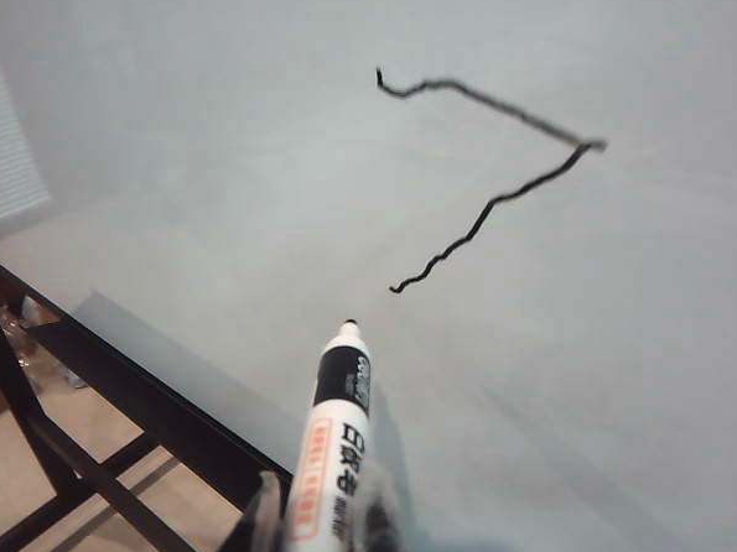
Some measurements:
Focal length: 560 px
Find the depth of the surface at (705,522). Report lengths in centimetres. 17.6cm from the camera.
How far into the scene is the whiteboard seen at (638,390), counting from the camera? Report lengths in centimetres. Around 17.0cm.
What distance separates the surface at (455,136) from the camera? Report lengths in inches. Around 6.8in.
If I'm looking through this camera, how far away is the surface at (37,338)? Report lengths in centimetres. Looks like 52.8cm.
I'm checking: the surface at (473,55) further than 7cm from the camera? Yes.
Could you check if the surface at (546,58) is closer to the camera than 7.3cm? No.
